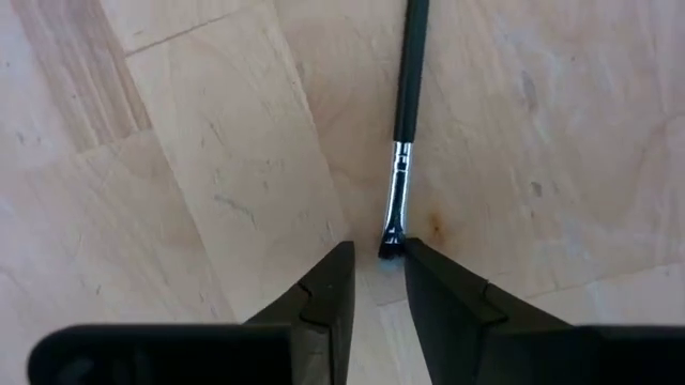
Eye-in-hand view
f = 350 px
alignment offset from the gripper axis to the thin dark-handled brush at <391, 250>: right 0.4 centimetres, up 0.2 centimetres
